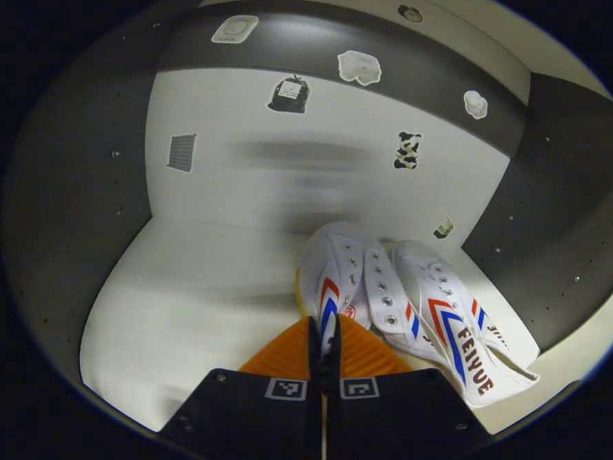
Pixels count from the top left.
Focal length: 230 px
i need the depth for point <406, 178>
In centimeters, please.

24.5 cm

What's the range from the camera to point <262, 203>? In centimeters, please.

24.8 cm

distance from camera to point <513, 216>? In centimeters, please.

22.9 cm

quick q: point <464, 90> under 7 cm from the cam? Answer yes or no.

no

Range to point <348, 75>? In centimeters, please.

16.2 cm

